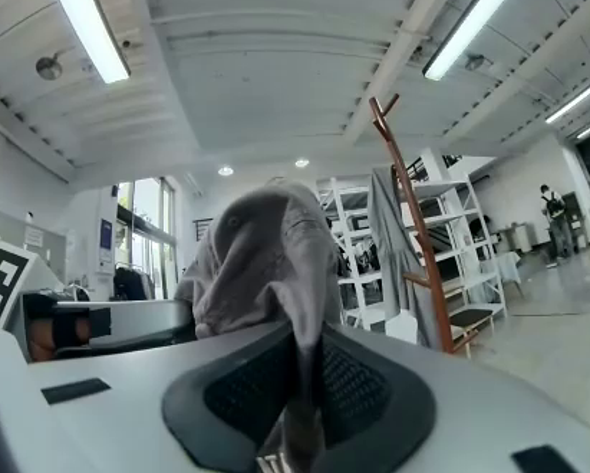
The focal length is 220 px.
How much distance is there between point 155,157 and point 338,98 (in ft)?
7.79

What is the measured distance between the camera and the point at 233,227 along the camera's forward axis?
0.407 feet

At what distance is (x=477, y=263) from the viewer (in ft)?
8.44

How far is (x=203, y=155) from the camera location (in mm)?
2563

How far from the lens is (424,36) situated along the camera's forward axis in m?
1.18

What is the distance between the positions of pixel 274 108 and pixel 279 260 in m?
2.54

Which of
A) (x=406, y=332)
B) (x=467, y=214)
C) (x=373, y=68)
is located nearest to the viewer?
(x=406, y=332)

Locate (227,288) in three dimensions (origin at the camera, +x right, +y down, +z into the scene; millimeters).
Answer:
(-39, 30, 123)

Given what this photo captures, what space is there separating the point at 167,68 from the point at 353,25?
5.090ft

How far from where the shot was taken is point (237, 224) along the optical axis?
0.12 m

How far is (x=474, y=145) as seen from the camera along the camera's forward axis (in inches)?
129.15

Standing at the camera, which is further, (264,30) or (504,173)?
(504,173)

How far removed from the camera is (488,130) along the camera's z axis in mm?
2788

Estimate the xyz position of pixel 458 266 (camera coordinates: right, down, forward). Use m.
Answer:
(2.498, 0.511, 2.823)

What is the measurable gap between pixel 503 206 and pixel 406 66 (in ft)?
14.84

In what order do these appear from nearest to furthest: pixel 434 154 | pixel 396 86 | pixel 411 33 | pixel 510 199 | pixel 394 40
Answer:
pixel 411 33, pixel 394 40, pixel 396 86, pixel 434 154, pixel 510 199

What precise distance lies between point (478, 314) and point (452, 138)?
296.5cm

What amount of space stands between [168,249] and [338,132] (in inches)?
199.62

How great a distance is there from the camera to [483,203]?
4304 millimetres

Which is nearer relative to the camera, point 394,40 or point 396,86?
point 394,40

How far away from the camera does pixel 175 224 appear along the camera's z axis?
535.6cm

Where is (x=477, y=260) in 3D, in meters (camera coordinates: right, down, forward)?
(2.658, 0.413, 2.583)

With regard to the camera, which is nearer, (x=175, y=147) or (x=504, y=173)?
(x=175, y=147)
